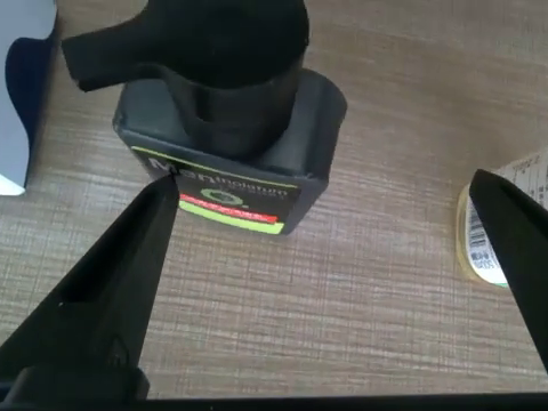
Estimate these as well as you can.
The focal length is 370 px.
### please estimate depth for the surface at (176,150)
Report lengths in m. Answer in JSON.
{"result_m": 0.119}

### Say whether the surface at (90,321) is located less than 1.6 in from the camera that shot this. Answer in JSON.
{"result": false}

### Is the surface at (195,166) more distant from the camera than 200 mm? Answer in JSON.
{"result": false}

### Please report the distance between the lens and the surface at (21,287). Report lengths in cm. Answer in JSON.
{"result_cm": 18.2}

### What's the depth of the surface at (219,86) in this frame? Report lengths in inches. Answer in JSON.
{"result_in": 3.0}

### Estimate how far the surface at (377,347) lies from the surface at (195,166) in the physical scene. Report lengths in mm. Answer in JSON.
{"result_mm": 131}

